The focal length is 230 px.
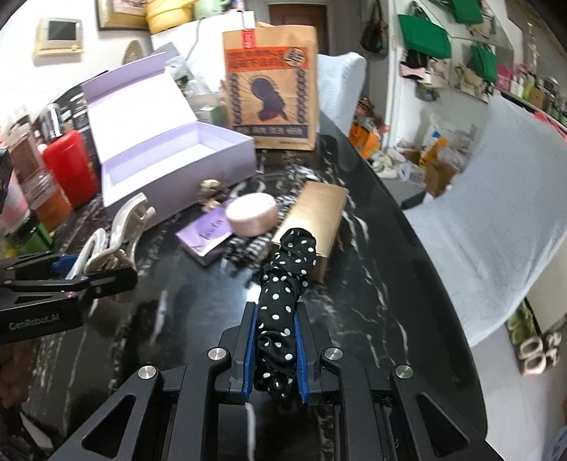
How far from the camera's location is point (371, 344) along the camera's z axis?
0.153 meters

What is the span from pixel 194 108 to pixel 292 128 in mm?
281

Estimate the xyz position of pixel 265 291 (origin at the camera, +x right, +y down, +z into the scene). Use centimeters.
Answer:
(-0.9, 3.1, 11.6)

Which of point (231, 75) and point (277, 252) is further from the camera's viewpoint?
point (231, 75)

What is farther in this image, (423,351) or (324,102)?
(324,102)

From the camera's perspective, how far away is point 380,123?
1.877 metres

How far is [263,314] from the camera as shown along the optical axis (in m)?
0.102

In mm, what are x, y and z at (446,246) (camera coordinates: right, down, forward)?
(478, 37, 557)

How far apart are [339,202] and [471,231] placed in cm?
58.5

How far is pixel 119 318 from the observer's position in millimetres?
173

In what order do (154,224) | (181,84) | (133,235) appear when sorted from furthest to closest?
(181,84) > (154,224) > (133,235)

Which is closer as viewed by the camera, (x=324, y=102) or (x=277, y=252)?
(x=277, y=252)

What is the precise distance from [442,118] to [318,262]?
2.233 meters

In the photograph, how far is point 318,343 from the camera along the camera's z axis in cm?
7.9

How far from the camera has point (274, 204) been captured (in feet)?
0.712

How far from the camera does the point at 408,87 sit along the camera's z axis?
148.8 centimetres

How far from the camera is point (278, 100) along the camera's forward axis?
352mm

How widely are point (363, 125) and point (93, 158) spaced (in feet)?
6.496

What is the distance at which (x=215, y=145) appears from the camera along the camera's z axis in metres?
0.420

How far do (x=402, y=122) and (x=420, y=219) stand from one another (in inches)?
61.47

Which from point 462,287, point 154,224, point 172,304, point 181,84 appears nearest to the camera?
point 172,304

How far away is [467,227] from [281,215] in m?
0.633

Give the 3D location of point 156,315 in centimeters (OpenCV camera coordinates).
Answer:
(-11.5, 7.6, 17.8)
